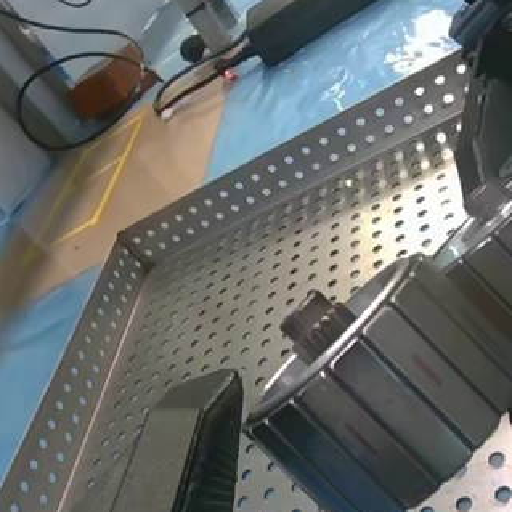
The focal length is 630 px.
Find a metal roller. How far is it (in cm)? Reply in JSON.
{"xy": [397, 382], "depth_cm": 8.2}
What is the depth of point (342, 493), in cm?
8.5
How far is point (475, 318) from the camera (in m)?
0.087
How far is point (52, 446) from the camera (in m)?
0.381
